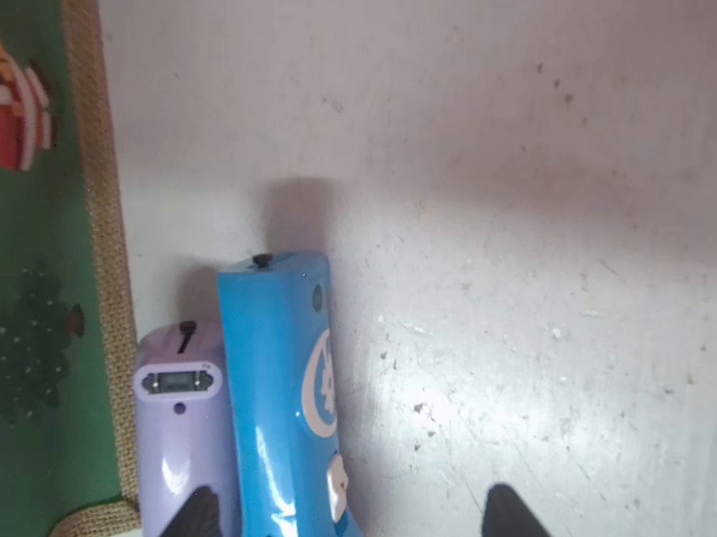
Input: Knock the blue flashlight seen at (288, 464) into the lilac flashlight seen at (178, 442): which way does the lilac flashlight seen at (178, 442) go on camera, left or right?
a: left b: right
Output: a
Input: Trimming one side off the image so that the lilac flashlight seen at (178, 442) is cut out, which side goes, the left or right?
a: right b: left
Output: b
